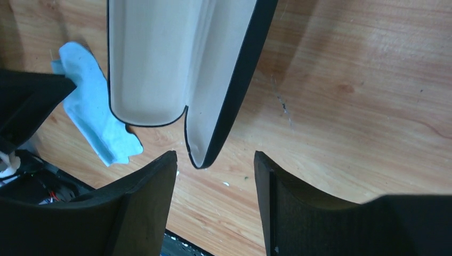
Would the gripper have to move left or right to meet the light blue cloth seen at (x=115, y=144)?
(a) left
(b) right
(a) left

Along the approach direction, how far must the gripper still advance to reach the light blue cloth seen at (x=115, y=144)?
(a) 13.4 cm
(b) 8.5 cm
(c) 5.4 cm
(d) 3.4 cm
(b) 8.5 cm

